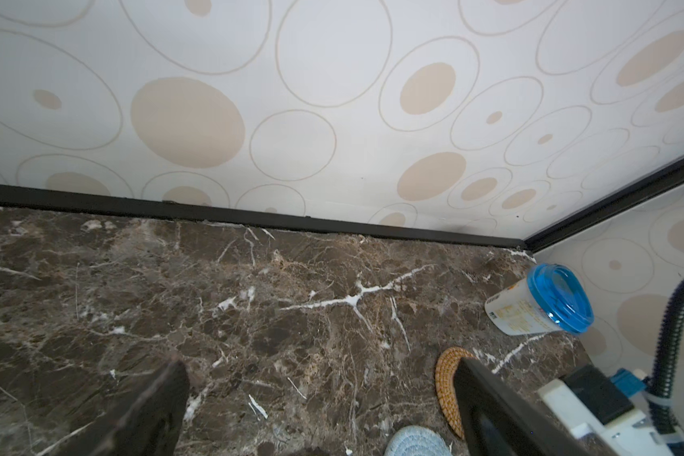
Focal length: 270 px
> As the wrist camera sees it, which direction, right or left, brings the gripper toward contact with the blue lid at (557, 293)?
right
> Which image direction, right or left, takes a centred tool toward the blue lid?
right
